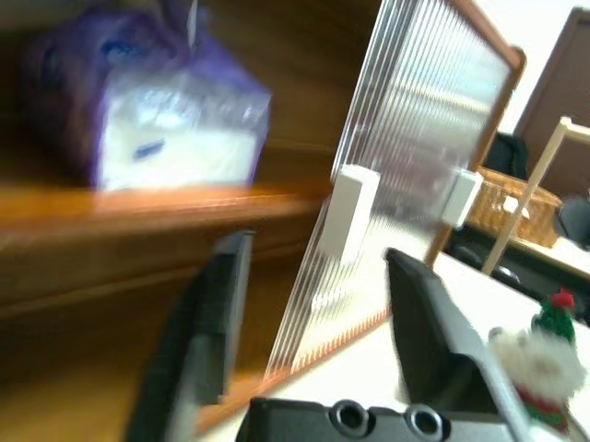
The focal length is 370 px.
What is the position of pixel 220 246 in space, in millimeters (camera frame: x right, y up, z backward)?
(-22, -7, -110)

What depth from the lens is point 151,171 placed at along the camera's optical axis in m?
0.197

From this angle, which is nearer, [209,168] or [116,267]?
[209,168]

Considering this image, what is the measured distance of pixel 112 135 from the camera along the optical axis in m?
0.177

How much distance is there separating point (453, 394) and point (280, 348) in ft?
0.839

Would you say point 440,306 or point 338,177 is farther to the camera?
point 338,177

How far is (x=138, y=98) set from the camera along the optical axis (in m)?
0.178

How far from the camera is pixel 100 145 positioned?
0.176m

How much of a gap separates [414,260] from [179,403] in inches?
3.26

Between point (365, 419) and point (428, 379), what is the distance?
0.105 ft

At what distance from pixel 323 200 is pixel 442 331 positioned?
16.9cm

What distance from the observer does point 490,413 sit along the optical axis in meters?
0.072

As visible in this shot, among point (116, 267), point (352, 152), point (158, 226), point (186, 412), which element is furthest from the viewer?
point (116, 267)

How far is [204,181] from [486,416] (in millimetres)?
189

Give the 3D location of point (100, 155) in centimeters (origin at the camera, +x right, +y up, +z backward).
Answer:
(-9.5, 3.3, -17.7)

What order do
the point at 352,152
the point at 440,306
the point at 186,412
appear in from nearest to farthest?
the point at 186,412
the point at 440,306
the point at 352,152

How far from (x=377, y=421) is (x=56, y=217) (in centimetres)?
15.1

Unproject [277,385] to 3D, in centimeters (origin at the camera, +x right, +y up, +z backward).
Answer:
(-1.6, -14.6, -32.3)

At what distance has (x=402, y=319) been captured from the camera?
0.105 meters

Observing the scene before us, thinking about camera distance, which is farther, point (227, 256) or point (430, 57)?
point (430, 57)

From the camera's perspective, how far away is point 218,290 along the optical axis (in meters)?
0.091

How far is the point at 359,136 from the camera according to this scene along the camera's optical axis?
0.245 meters

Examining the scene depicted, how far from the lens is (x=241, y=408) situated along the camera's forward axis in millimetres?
281
